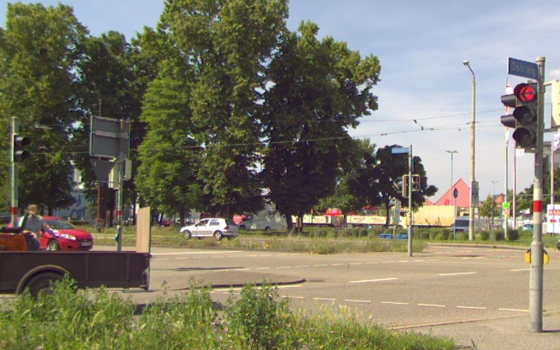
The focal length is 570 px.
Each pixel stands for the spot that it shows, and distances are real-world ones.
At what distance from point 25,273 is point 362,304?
16.9ft

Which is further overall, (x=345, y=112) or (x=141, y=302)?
(x=345, y=112)

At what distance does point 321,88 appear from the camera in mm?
50656

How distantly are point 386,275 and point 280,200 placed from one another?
122ft

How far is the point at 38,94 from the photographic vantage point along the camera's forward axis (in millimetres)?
58267

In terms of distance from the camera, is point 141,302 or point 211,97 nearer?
point 141,302

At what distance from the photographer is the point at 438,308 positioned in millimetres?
8955

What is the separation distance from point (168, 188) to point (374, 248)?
27.2 m

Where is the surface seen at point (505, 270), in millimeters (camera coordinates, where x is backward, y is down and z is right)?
(-15353, 2493, 6163)

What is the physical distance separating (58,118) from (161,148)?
25.6 meters

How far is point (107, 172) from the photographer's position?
17.5m

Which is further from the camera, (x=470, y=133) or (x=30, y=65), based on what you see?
(x=30, y=65)

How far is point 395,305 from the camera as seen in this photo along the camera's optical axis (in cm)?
911

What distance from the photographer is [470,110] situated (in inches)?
1452

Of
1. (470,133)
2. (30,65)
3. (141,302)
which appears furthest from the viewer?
(30,65)

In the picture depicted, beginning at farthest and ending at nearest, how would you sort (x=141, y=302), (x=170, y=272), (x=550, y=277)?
(x=550, y=277)
(x=141, y=302)
(x=170, y=272)

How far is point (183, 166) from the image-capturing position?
5009 cm

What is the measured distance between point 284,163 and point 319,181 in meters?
3.66

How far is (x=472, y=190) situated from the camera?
36.5 metres

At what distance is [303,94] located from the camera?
5199cm

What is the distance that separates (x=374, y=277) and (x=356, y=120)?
126 ft

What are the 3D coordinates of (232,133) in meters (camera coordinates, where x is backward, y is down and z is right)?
(-45.75, -3.12, -3.68)

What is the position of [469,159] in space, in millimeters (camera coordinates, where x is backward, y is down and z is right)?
(-36676, -921, 12266)
